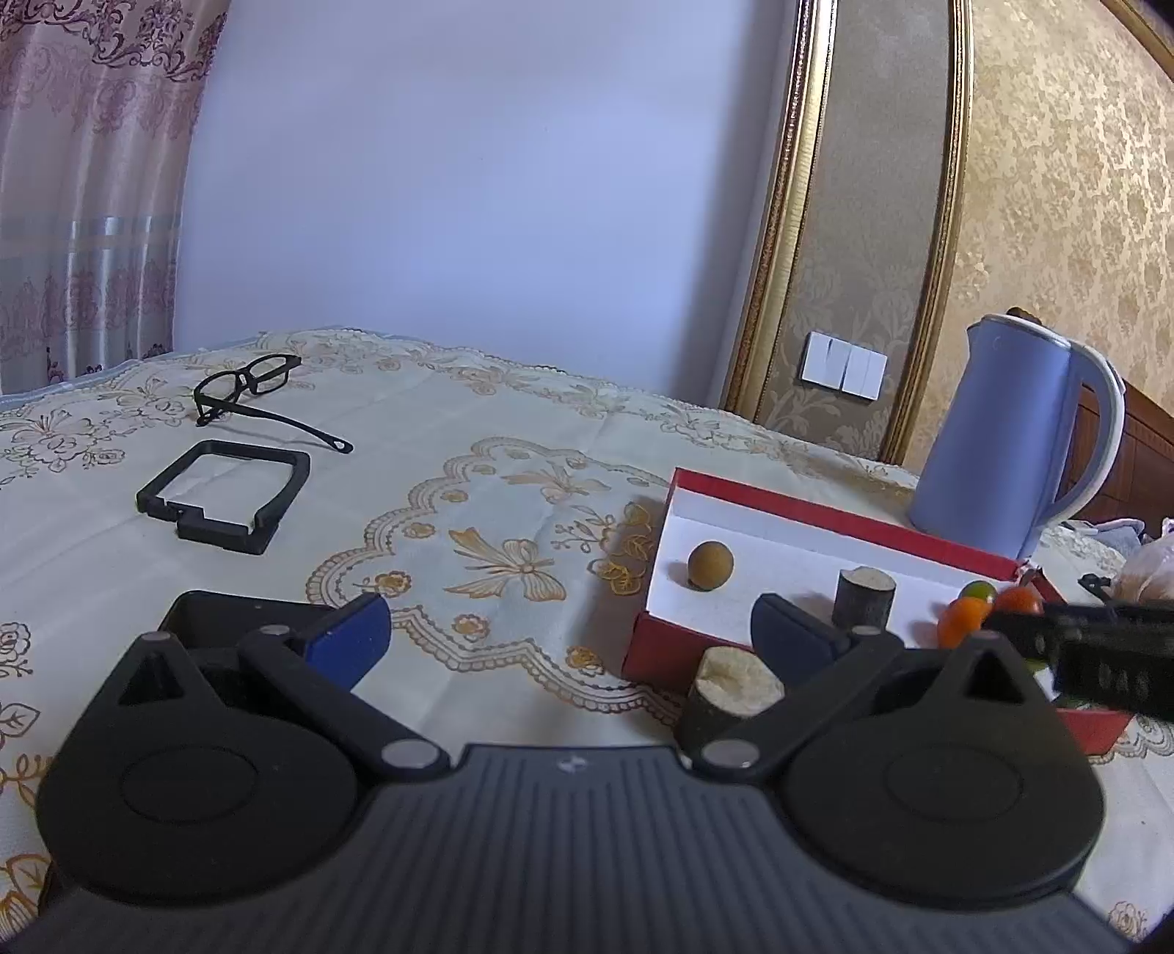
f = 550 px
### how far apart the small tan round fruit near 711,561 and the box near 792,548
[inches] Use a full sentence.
Measured point to point, the small tan round fruit near 711,561 and the box near 792,548 are 4.1in apart.

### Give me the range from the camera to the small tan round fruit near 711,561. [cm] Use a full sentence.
The depth of the small tan round fruit near 711,561 is 28.4cm.

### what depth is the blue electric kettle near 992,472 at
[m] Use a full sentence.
The blue electric kettle near 992,472 is at a depth of 0.384m.

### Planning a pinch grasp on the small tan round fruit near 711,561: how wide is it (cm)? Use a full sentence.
To grasp the small tan round fruit near 711,561, the gripper must open about 2.5cm.

